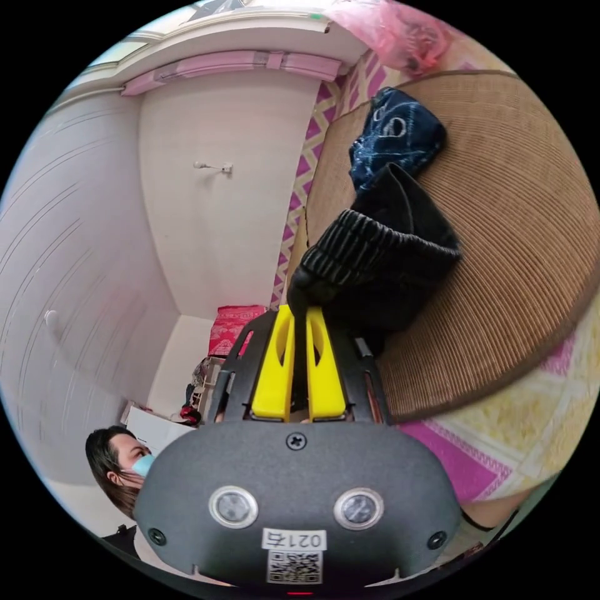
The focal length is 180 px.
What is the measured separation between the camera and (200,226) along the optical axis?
2063 millimetres

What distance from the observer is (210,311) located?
3457 mm

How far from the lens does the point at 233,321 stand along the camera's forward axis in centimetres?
314.0

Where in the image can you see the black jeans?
(381,256)

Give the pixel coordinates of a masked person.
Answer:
(125, 462)

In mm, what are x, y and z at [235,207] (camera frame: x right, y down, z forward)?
(-842, -1250, 1905)

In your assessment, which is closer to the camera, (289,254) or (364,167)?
(364,167)

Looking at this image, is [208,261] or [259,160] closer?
[259,160]

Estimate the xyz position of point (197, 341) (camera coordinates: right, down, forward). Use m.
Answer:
(-2.250, 0.704, 3.312)

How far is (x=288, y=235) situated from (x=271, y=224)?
0.270 metres

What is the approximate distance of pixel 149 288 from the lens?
2360mm

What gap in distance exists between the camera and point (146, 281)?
224.6 centimetres

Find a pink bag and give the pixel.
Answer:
(400, 31)

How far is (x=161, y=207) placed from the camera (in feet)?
5.780

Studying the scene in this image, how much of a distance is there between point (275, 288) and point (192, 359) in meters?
2.213

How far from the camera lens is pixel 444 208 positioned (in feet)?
0.672

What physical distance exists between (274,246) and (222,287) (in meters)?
1.300

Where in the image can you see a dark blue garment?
(395, 134)

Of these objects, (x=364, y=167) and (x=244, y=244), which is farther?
(x=244, y=244)

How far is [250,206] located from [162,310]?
2.649m

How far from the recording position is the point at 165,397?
2.473 metres

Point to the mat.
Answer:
[519,250]
